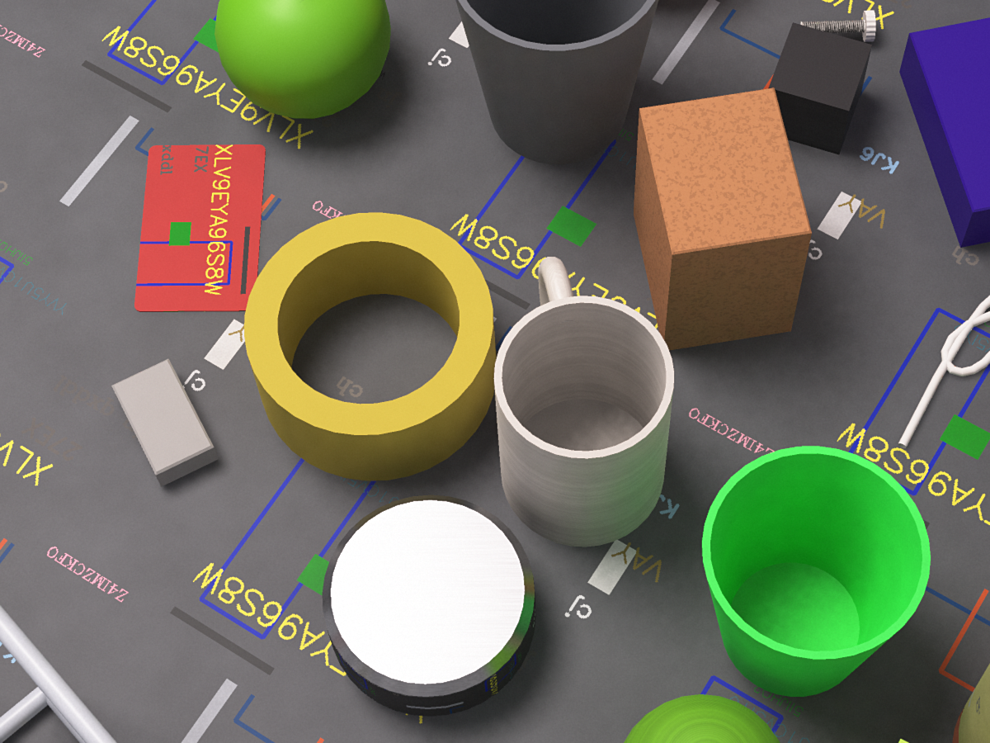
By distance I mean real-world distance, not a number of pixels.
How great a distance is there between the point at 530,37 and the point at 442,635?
298mm

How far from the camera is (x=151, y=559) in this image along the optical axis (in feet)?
2.895

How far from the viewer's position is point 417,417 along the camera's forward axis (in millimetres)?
854

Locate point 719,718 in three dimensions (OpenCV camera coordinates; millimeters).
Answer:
(84, 129, 782)

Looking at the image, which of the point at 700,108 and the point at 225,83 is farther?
the point at 225,83

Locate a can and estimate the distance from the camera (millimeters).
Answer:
[430,605], 833 millimeters

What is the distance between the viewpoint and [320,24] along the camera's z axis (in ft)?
3.002

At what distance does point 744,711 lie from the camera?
0.792 meters

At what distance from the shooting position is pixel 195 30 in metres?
0.998

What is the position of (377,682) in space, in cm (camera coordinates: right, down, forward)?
(-4.6, 12.2, 82.3)

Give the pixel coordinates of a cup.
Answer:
[812,566]

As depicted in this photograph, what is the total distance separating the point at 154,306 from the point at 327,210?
8.9 centimetres

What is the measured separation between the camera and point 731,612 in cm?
77.2

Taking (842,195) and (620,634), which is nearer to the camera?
(620,634)

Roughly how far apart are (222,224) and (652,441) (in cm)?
25.0

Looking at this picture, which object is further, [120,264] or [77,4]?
[77,4]

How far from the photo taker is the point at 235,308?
93.2 cm

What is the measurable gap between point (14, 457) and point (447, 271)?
20.4cm

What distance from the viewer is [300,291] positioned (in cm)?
89.8
